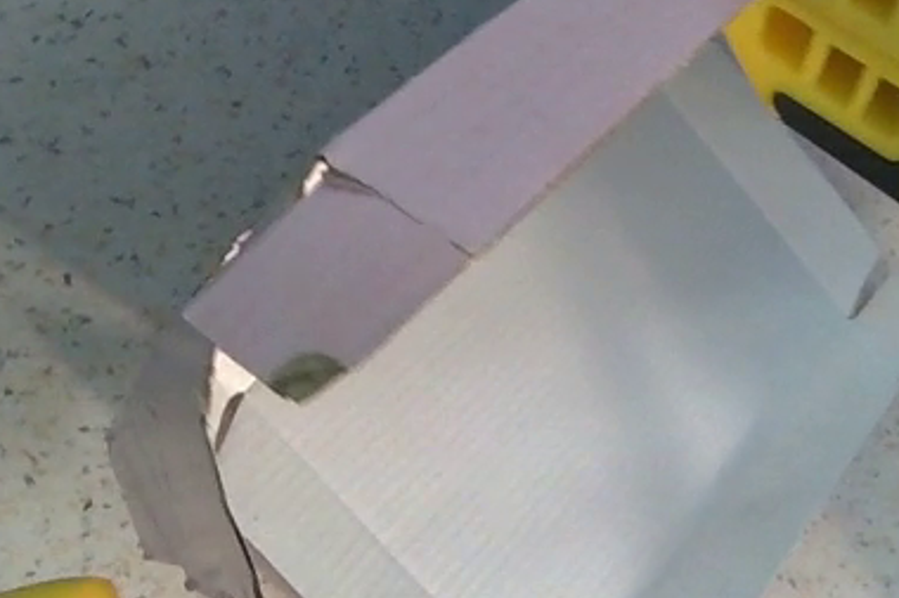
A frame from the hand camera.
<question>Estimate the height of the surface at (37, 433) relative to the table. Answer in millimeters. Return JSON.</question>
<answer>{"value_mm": 0}</answer>
